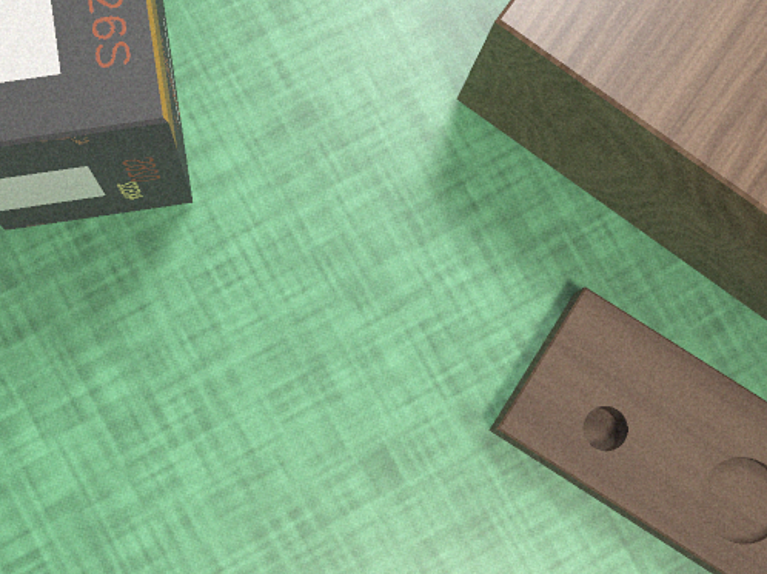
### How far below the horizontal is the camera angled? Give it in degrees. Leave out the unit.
81

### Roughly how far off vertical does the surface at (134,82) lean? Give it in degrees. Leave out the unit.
90

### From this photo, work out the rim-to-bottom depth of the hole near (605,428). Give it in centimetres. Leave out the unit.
0.9

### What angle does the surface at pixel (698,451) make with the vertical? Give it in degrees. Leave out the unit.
90

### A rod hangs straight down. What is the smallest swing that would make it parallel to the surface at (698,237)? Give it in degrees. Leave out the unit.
0

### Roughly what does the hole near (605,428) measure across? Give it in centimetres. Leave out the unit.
1.0

